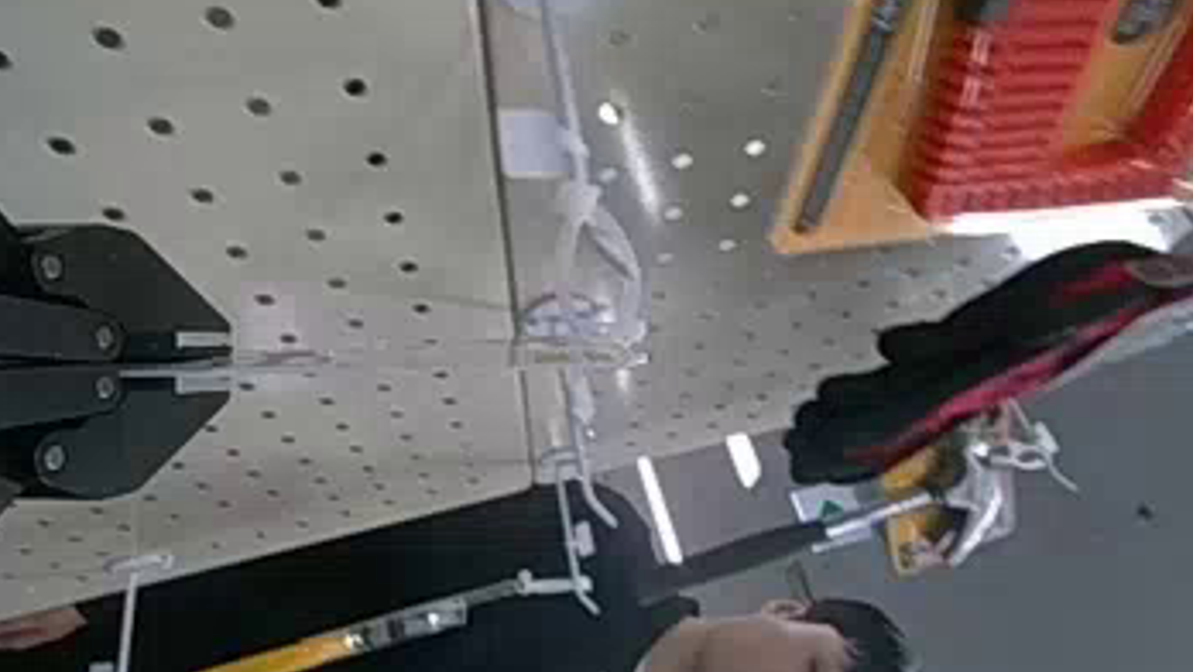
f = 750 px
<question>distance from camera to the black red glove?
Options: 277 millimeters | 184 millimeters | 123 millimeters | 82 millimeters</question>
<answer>277 millimeters</answer>
